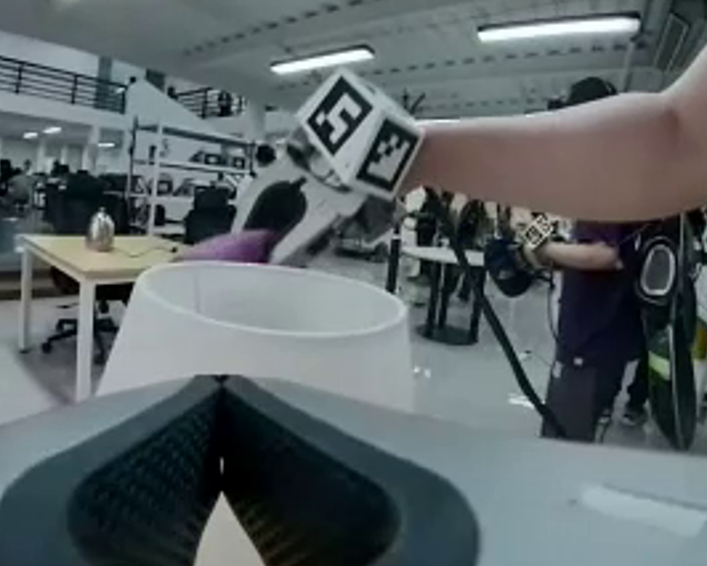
Now find how far pixel (51,325) is from pixel (245,240).
1: 2.95 metres
2: 1.47 metres
Answer: 1: 2.95 metres
Now find how far pixel (304,221) is from pixel (176,360).
1: 0.20 metres
2: 0.34 metres
Answer: 1: 0.20 metres
Now find how far pixel (482,391) is from pixel (418,67).
1: 3.69 metres
2: 2.13 metres
3: 6.38 metres
Answer: 1: 3.69 metres
I want the one farther from the camera, pixel (482,391) or pixel (304,221).
1: pixel (482,391)
2: pixel (304,221)
Answer: 1: pixel (482,391)
Depth reading at pixel (365,1)?
1: 2.98 metres
2: 1.56 metres
3: 0.82 metres
Answer: 1: 2.98 metres
Pixel (51,325) is how far from the camera?
1: 2.43 metres
2: 4.31 metres
Answer: 1: 2.43 metres
Tell me how far into the scene pixel (176,360) sits, measured from the camera.
1: 0.16 metres
2: 0.25 metres
3: 0.06 metres
4: 0.10 metres
Answer: 1: 0.16 metres
Has pixel (245,240) got more than 0.2 metres of space between it and the camera?
1: Yes
2: No
Answer: 1: Yes
